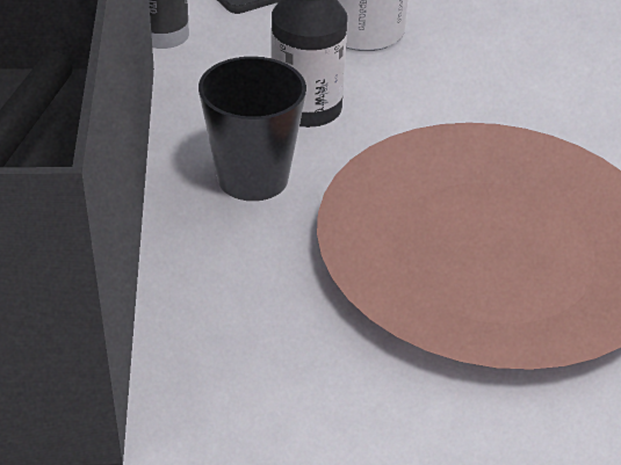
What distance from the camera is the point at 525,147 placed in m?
0.863

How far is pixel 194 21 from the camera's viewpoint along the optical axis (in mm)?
1006

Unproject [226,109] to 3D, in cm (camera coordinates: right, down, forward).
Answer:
(-6.1, -9.0, 83.4)

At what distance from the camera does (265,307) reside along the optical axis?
0.753 m

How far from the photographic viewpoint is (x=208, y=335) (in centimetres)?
73.3

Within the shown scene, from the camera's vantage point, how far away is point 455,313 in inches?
29.46

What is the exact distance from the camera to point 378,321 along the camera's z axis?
2.357 ft

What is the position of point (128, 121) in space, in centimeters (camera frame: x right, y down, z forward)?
(-11.5, -7.1, 72.3)

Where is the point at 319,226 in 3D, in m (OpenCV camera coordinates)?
(0.006, -0.004, 0.783)

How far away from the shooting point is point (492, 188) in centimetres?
84.4

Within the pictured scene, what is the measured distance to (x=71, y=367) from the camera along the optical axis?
596mm

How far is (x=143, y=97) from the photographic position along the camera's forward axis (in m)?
0.839
